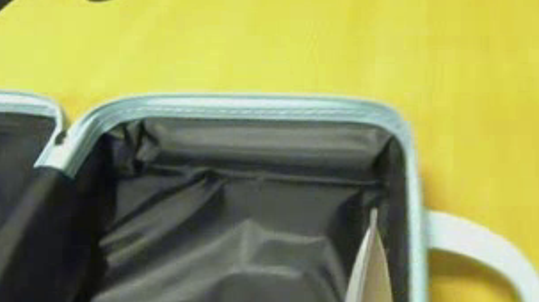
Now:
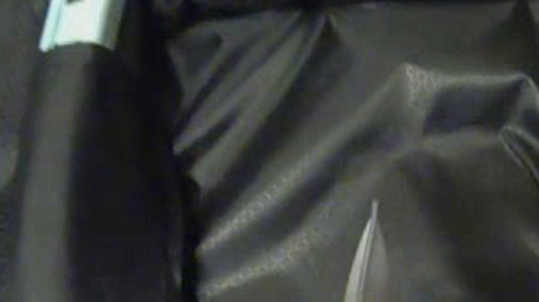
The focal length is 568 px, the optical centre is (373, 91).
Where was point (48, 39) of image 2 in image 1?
[39, 162]
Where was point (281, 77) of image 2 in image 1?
[180, 214]
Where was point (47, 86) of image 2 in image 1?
[28, 188]
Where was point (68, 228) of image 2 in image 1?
[14, 260]
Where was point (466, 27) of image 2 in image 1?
[318, 202]
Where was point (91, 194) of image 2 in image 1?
[33, 248]
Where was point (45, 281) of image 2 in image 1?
out of view
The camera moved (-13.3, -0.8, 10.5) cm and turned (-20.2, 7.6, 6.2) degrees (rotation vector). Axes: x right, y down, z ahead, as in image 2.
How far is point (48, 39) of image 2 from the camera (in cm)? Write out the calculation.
Match in image 1: (39, 162)
Lens distortion: too large to triangulate
Estimated depth ≈ 18.4 cm
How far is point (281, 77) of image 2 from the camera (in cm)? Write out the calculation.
Match in image 1: (180, 214)
Lens distortion: too large to triangulate
Estimated depth ≈ 24.2 cm
